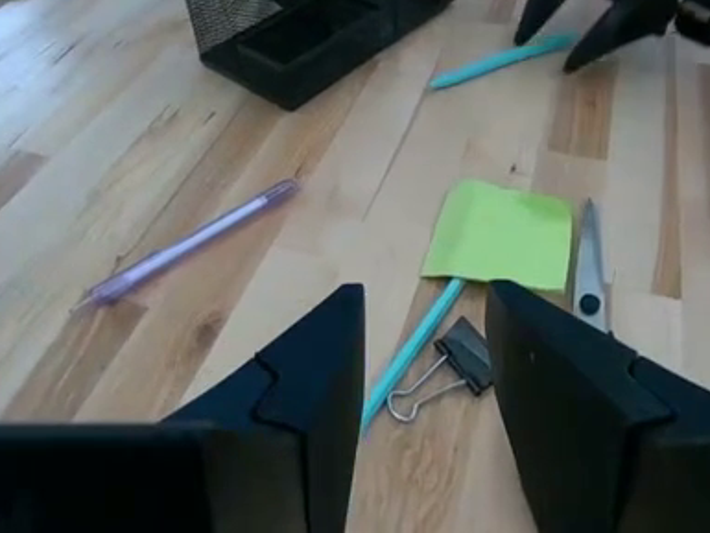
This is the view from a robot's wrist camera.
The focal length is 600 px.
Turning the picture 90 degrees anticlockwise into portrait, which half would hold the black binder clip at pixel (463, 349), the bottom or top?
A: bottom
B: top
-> B
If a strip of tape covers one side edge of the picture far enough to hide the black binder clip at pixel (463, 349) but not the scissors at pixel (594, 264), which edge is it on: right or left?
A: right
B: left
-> B
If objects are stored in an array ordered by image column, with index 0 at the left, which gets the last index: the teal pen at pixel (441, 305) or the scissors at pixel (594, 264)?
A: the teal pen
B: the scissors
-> B
